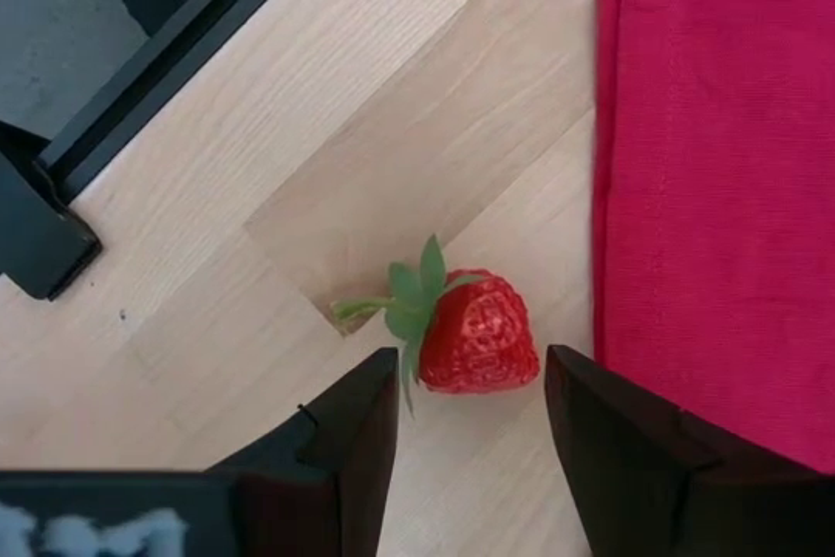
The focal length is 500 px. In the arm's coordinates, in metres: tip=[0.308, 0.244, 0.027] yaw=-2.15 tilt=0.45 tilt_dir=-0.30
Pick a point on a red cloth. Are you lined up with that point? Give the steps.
Red cloth: pixel (755, 215)
Going straight down, the gripper lands at: (471, 366)
Offset right in the picture: about 0.072 m
Offset up in the picture: about 0.038 m
Picture right, in the arm's axes = (cos(yaw), sin(yaw)) = (cos(-2.15), sin(-2.15)) = (-0.547, -0.837)
Picture up, in the arm's axes = (-sin(yaw), cos(yaw)) = (0.837, -0.547)
Move = offset right * picture right + offset up * picture up = 0.072 * (-0.547, -0.837) + 0.038 * (0.837, -0.547) = (-0.008, -0.081) m
Goal = tip + move = (0.308, 0.244) + (-0.008, -0.081) = (0.300, 0.163) m
Distance to move = sqrt((-0.008)^2 + (-0.081)^2) = 0.081 m
Lined up (within 0.02 m)? 0.081 >= 0.02, so no
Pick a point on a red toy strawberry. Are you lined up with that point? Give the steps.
Red toy strawberry: pixel (453, 317)
Going straight down, the gripper lands at: (471, 366)
Offset right in the picture: about -0.004 m
Offset up in the picture: about 0.010 m
Picture right, in the arm's axes = (cos(yaw), sin(yaw)) = (cos(-2.15), sin(-2.15)) = (-0.547, -0.837)
Picture up, in the arm's axes = (-sin(yaw), cos(yaw)) = (0.837, -0.547)
Move = offset right * picture right + offset up * picture up = -0.004 * (-0.547, -0.837) + 0.010 * (0.837, -0.547) = (0.011, -0.002) m
Goal = tip + move = (0.308, 0.244) + (0.011, -0.002) = (0.319, 0.242) m
Distance to move = sqrt(0.011^2 + (-0.002)^2) = 0.011 m
Lined up (within 0.02 m)? 0.011 < 0.02, so yes
